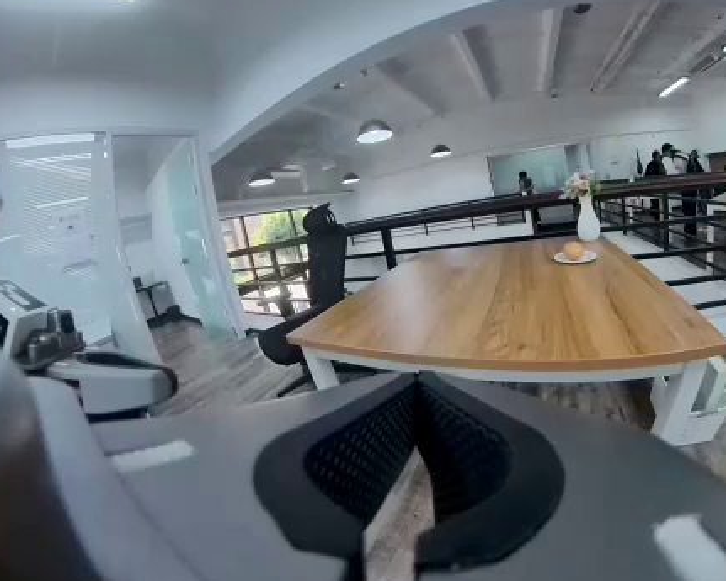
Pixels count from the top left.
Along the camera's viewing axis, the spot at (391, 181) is six hundred sixty centimetres out.
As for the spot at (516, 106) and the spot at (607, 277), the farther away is the spot at (516, 106).
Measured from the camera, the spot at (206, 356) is two hundred eighty-six centimetres away.
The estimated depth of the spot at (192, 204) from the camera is two hundred seventy-eight centimetres.
